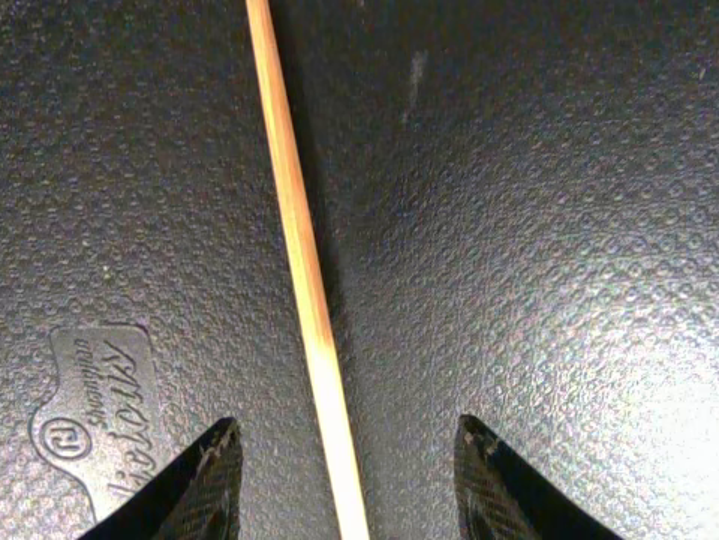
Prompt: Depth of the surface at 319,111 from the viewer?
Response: 0.107 metres.

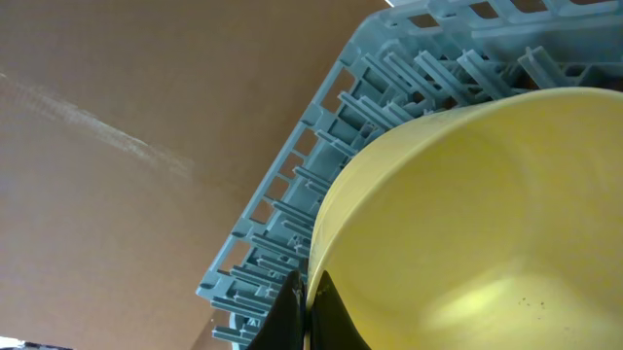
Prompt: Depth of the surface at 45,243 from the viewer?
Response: 0.497 metres.

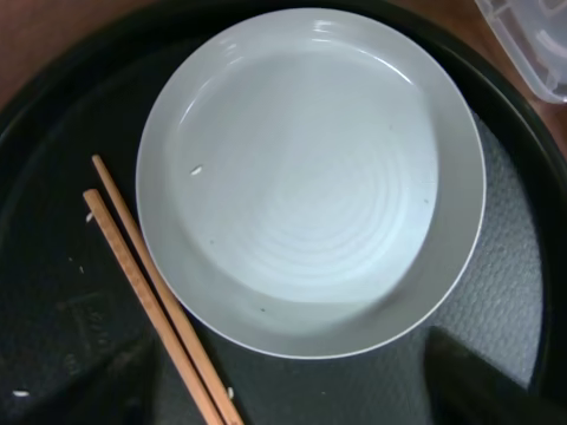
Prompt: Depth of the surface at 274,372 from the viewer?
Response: 0.223 metres.

